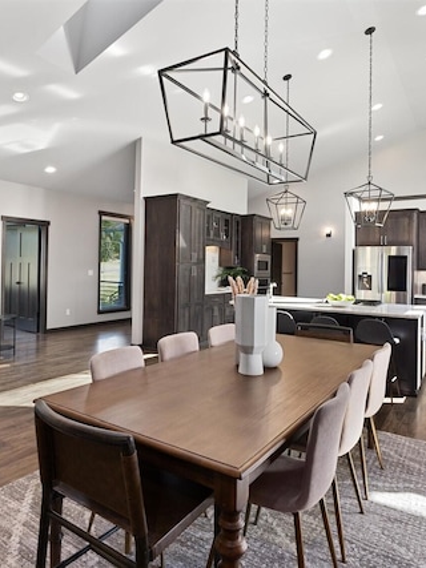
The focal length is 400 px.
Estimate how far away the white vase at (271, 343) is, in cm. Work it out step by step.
Edges: (275, 307), (269, 368)
Actual span ≈ 33.1 cm
Apparent span = √((275 - 269)² + (368 - 307)²) = 61 px
Depth = focal length × actual span / apparent span = 400 × 33.1 / 61 = 217.0 cm
